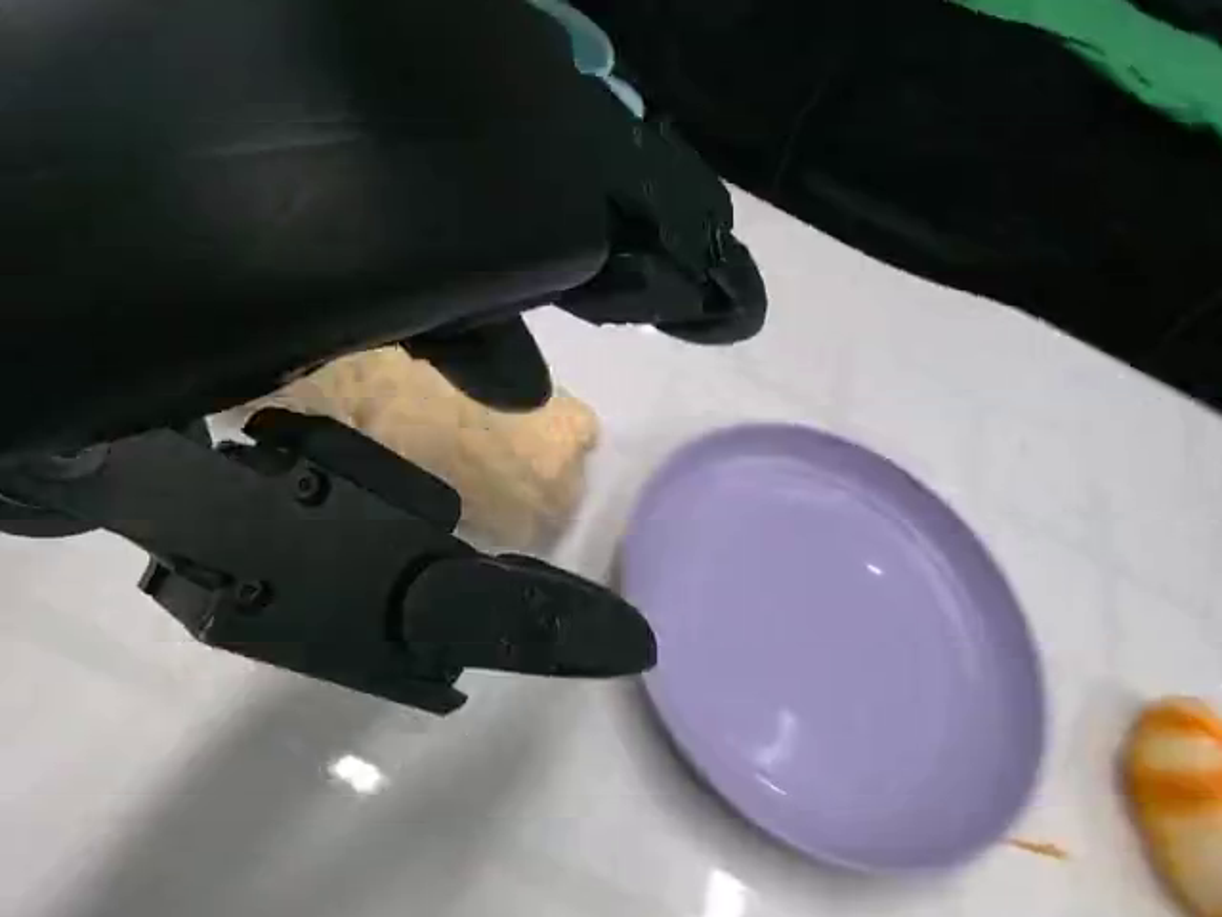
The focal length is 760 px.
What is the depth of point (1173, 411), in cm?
54.9
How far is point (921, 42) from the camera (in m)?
0.70
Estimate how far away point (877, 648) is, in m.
0.34
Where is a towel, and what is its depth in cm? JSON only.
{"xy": [489, 459], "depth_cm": 29.8}
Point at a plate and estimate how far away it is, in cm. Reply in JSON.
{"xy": [842, 650], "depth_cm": 33.2}
